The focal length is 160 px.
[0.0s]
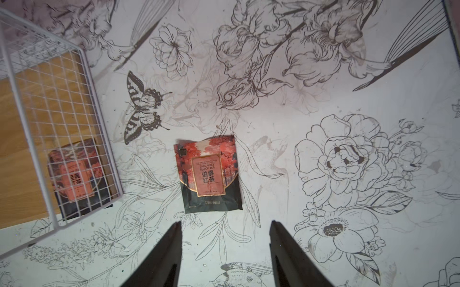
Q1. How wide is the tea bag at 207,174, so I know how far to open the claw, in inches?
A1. 3.0 inches

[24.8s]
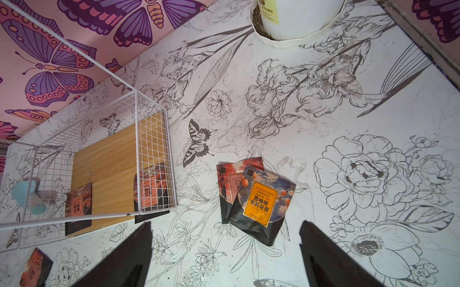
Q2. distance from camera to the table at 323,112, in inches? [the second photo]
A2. 9.8 inches

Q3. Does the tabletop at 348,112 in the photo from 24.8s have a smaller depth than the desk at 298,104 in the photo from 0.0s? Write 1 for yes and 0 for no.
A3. 0

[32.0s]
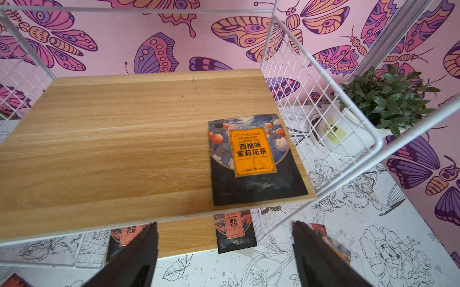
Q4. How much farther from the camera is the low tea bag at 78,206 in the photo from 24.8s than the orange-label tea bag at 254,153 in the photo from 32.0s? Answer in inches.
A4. 8.2 inches

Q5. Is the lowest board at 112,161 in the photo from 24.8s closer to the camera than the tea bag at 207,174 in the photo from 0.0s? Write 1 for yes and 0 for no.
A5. 0

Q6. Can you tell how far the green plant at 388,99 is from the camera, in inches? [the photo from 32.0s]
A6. 12.7 inches

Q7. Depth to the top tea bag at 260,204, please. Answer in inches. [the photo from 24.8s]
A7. 9.5 inches

